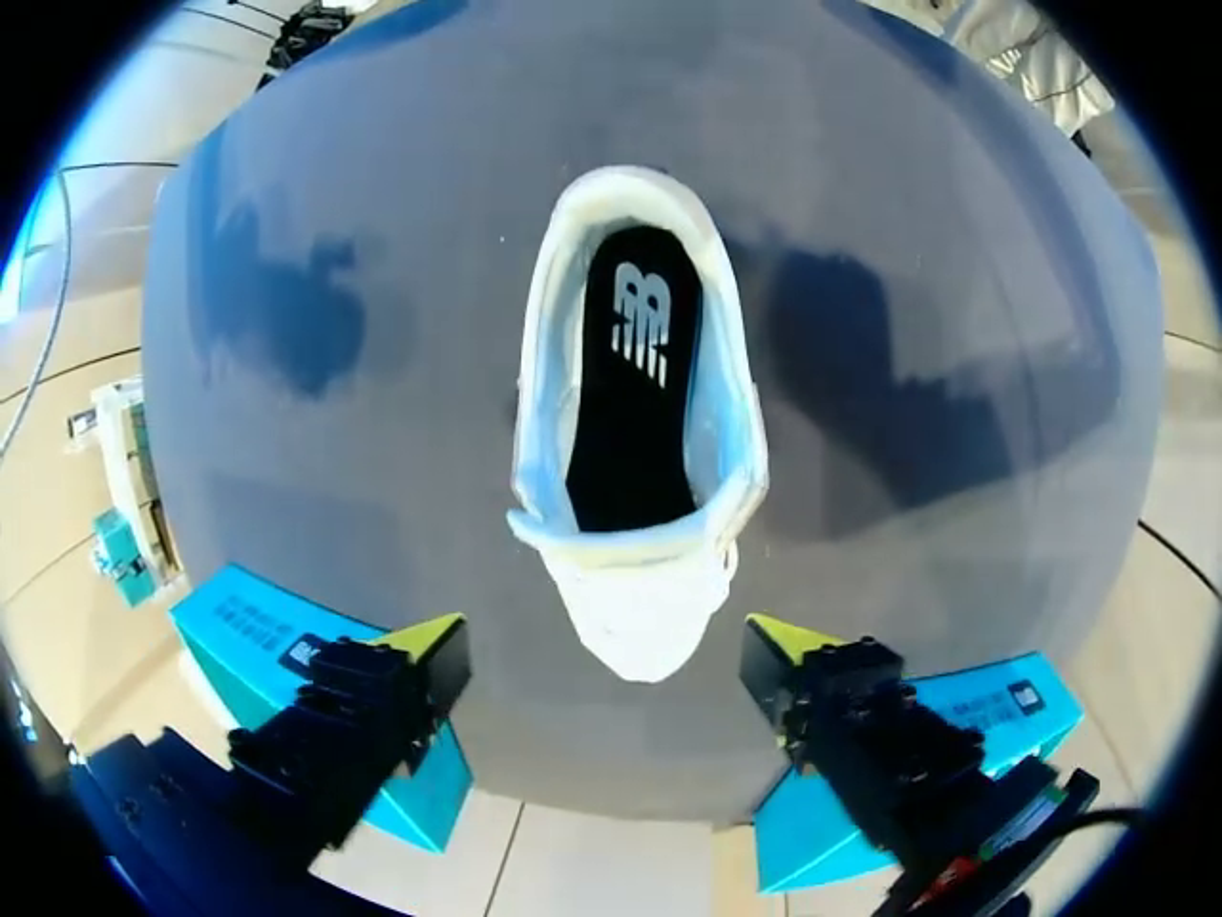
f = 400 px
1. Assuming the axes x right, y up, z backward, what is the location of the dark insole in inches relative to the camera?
(0.4, -0.2, -8.6)
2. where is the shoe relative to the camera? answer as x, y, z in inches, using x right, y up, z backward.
(0.6, 0.6, -8.2)
